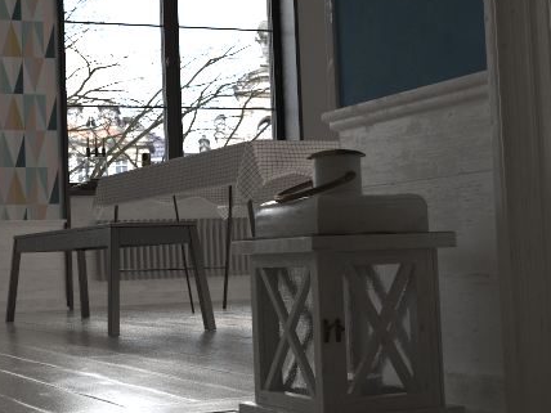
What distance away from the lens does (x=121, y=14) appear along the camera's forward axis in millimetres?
40853

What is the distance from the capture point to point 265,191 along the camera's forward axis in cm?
637

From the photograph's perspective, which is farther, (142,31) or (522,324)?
(142,31)

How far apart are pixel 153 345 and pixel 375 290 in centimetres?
208

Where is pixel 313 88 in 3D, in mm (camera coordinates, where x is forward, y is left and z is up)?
(8428, -271, 867)

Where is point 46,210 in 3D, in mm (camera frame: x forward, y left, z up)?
(7418, 1507, -26)

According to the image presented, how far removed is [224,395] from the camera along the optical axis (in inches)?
96.6

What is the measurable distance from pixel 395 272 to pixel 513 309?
0.69 feet

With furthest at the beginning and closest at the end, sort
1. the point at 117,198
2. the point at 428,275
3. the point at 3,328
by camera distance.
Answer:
the point at 117,198
the point at 3,328
the point at 428,275

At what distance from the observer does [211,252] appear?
8160 millimetres

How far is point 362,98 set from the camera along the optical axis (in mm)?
2385

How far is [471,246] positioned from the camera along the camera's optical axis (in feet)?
6.82

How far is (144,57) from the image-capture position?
41.2m

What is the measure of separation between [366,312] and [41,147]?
5759 mm

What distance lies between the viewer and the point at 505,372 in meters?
1.92

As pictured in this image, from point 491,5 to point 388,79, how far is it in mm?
396

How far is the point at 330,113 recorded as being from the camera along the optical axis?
2444 mm

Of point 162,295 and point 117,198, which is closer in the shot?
point 117,198

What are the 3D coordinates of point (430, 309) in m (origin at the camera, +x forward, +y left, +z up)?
(2.01, -0.26, -0.18)

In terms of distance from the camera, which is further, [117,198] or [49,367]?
[117,198]

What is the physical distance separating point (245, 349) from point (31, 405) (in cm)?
143

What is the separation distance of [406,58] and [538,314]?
23.9 inches

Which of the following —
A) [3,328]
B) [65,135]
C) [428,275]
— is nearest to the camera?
[428,275]
